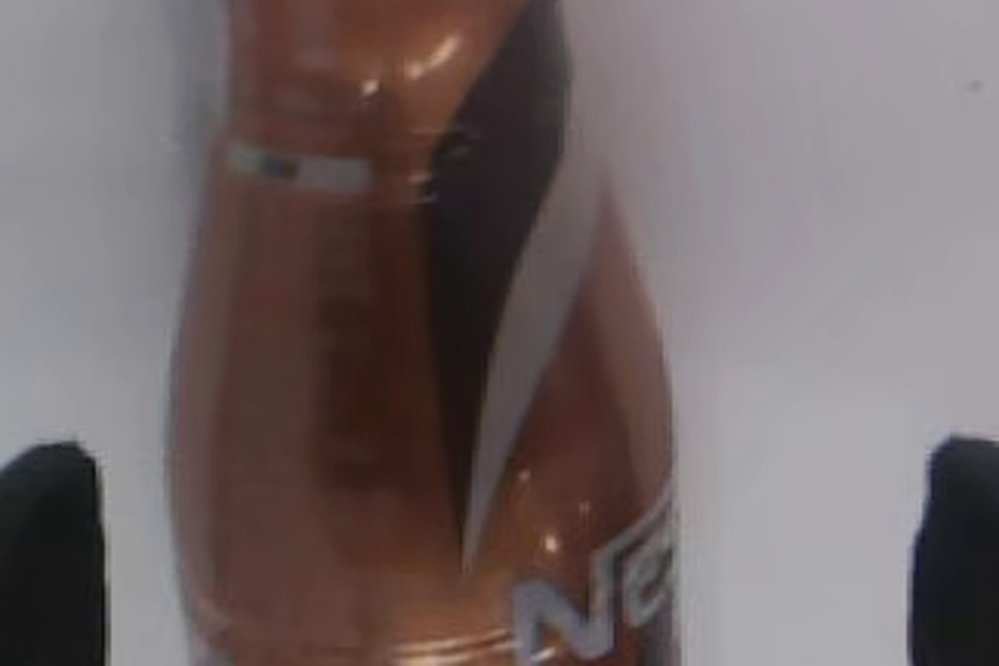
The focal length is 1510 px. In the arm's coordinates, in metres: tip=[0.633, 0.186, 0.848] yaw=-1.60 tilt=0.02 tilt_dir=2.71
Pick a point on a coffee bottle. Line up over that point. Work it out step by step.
Coffee bottle: at (420, 479)
Spot straight below the gripper: (510, 392)
Gap right in the picture ~ -0.009 m
Gap up in the picture ~ -0.008 m
Picture right, in the arm's axes = (cos(yaw), sin(yaw)) = (cos(-1.60), sin(-1.60)) = (-0.029, -1.000)
Picture up, in the arm's axes = (-sin(yaw), cos(yaw)) = (1.000, -0.029)
Move = gap right * picture right + gap up * picture up = -0.009 * (-0.029, -1.000) + (-0.008) * (1.000, -0.029) = (-0.008, 0.009) m
Goal = tip + move = (0.633, 0.186) + (-0.008, 0.009) = (0.625, 0.195) m
Length of the move = sqrt((-0.008)**2 + 0.009**2) = 0.012 m
Lined up to begin with (within 0.02 m)? 0.012 < 0.02, so yes
